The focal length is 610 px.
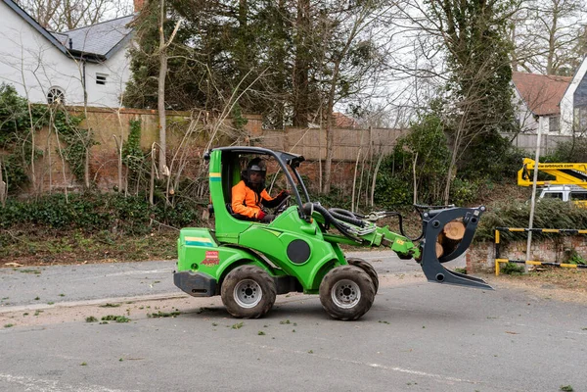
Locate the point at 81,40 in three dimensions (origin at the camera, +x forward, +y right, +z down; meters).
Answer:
(29.62, -10.24, -7.50)

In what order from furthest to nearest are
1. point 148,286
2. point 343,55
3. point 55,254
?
1. point 343,55
2. point 55,254
3. point 148,286

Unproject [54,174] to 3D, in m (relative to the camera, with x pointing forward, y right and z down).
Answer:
(17.91, -6.99, -0.61)

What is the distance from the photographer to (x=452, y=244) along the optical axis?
8.59 meters

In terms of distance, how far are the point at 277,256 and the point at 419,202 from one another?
16206mm

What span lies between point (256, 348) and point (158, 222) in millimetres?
11817

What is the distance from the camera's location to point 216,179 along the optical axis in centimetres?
870

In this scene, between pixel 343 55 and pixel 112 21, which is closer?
pixel 343 55

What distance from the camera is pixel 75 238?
16266 millimetres

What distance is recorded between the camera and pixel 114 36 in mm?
30328

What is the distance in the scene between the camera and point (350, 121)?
23.2 meters

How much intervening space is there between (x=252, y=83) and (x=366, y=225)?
12.3m

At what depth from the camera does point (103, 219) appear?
56.7 feet

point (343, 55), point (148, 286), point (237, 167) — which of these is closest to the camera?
point (237, 167)

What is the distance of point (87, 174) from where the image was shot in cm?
1802

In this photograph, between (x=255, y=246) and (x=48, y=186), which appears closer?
(x=255, y=246)

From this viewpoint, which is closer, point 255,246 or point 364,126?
point 255,246

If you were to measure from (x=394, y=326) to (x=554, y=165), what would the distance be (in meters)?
5.67

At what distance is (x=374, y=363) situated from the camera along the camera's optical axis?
6.25 m

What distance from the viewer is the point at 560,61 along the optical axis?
3191cm

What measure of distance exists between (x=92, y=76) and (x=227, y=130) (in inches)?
451

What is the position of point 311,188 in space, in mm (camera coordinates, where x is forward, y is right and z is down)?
(22016, 650, -264)

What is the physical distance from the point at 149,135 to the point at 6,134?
413cm
